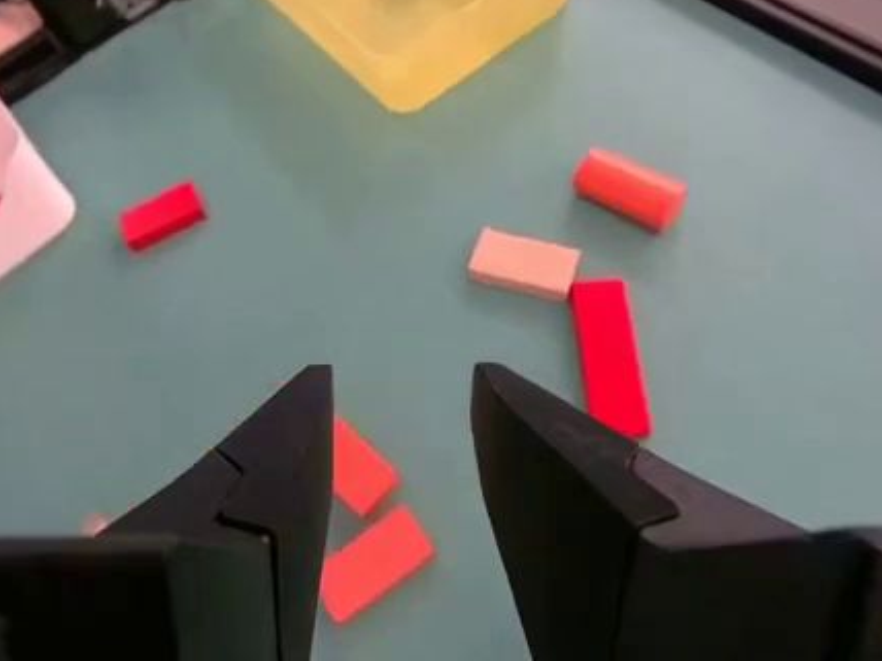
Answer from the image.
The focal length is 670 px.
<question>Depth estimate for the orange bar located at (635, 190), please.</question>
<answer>40.1cm</answer>
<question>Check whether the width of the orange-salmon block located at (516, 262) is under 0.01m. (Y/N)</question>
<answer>N</answer>
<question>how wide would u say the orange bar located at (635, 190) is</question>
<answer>3.0cm</answer>
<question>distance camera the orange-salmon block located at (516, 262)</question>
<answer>40.6cm</answer>
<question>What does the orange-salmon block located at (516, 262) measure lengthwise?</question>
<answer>6.1cm</answer>
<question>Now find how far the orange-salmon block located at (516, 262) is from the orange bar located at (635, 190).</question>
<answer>8.3cm</answer>
